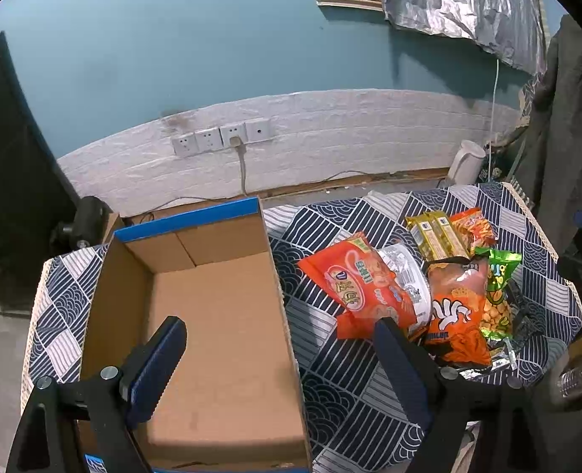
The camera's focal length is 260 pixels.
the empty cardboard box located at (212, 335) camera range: 32 cm.
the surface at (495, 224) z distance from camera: 43 cm.
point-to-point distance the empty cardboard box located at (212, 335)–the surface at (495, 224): 58 cm.
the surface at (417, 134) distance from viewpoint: 91 cm.
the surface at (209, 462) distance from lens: 20 cm.
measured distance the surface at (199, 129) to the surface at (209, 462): 86 cm.
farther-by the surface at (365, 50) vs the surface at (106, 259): 35 cm.
